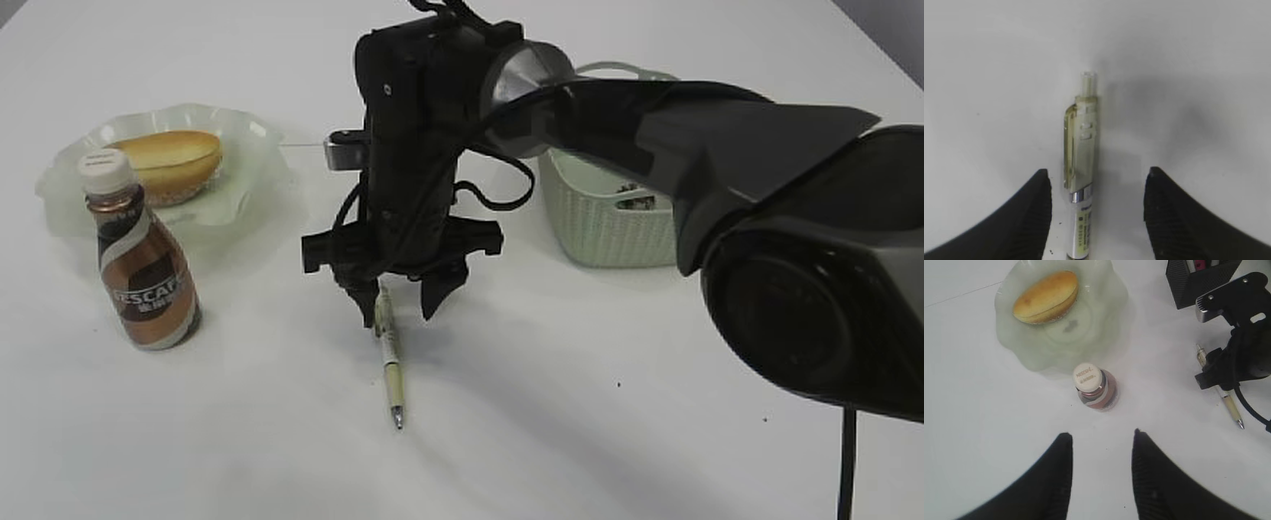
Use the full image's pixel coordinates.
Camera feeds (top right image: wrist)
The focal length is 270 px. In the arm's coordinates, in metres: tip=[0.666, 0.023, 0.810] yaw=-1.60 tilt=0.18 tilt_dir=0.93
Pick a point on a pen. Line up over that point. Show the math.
Pen: pixel (1080, 178)
Spot straight below the gripper: (1099, 160)
Error right in the picture ≈ -0.009 m
Error up in the picture ≈ -0.005 m
Picture right, in the arm's axes = (cos(yaw), sin(yaw)) = (cos(-1.60), sin(-1.60)) = (-0.029, -1.000)
Picture up, in the arm's axes = (-sin(yaw), cos(yaw)) = (1.000, -0.029)
Move = error right × picture right + error up × picture up = -0.009 × (-0.029, -1.000) + (-0.005) × (1.000, -0.029) = (-0.005, 0.009) m
Target = tip + move = (0.666, 0.023) + (-0.005, 0.009) = (0.661, 0.032) m
Distance to move = √((-0.005)² + 0.009²) = 0.010 m
Lined up before moving (within 0.02 m)? 0.010 < 0.02, so yes
